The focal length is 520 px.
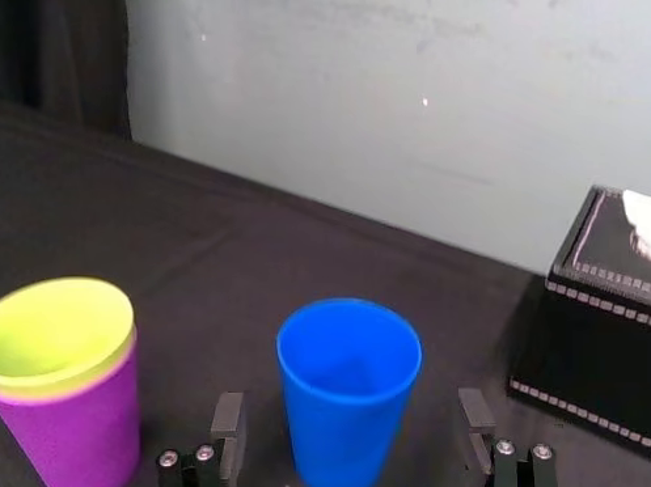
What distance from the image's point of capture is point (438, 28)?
0.64 metres

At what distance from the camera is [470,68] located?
0.64m

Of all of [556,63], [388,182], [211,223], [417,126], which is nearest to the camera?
[211,223]

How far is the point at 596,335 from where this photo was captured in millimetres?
265

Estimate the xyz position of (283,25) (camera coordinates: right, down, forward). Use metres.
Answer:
(-0.062, -0.320, 0.754)

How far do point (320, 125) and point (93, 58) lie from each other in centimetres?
37.2

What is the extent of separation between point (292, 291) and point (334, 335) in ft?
0.45

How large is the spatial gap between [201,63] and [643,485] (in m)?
0.83

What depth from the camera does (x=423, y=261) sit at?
43.5 cm

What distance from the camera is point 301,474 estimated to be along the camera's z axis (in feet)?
0.84

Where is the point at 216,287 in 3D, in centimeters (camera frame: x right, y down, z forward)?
(-8.3, 3.3, 39.0)

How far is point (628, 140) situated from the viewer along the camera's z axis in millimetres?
576

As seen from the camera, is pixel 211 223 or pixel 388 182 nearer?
pixel 211 223

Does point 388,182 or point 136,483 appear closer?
point 136,483

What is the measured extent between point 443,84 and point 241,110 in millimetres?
357

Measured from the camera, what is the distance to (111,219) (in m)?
0.47

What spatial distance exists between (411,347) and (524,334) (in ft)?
0.55

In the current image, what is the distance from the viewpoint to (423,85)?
67.7 cm

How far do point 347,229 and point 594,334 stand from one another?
24.5cm

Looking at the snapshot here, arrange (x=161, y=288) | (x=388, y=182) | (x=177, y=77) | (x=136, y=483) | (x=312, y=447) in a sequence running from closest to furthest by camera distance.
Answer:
(x=312, y=447) < (x=136, y=483) < (x=161, y=288) < (x=388, y=182) < (x=177, y=77)

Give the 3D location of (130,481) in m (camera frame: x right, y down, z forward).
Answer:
(-0.097, 0.118, 0.252)

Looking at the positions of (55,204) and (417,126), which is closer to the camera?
(55,204)

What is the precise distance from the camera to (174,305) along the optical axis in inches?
14.56
